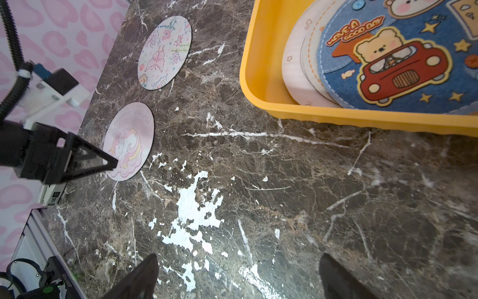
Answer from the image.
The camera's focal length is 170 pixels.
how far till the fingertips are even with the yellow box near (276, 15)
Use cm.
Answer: 25.9 cm
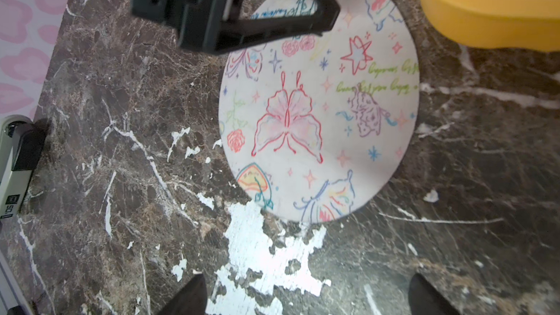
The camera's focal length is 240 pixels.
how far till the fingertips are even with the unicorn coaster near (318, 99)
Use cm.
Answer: 11.5 cm
